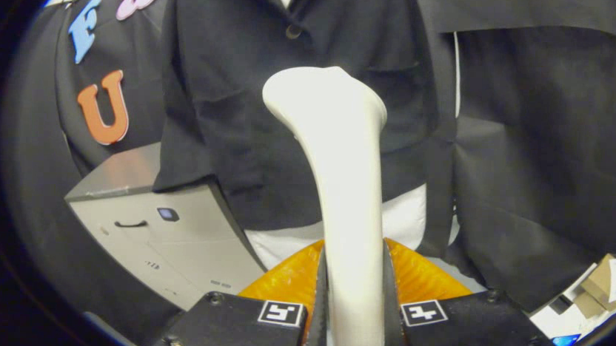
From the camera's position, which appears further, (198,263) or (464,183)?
(464,183)

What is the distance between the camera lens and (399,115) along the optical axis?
34.3 cm

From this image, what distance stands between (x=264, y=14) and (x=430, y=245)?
1.37m

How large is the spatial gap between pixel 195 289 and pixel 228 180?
1.609ft

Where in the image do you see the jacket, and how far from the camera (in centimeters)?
(273, 46), 28.5 centimeters

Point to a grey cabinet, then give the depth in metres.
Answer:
(167,231), 0.429 metres

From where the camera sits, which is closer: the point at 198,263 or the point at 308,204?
the point at 308,204

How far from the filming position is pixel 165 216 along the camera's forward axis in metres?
0.41

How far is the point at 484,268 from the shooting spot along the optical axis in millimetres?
918

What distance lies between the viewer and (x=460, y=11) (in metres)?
0.50

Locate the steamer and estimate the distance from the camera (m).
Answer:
(344, 187), 0.128 m

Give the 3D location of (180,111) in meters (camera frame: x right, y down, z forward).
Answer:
(-0.236, -0.114, 0.370)

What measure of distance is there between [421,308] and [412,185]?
0.35 meters

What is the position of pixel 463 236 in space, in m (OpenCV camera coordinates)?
(0.767, 0.411, 0.994)

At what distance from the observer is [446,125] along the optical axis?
2.885 ft

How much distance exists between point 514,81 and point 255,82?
2.700 feet

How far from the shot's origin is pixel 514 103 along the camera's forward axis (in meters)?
0.56

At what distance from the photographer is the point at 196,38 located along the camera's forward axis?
0.27 m

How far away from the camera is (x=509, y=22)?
1.146 feet
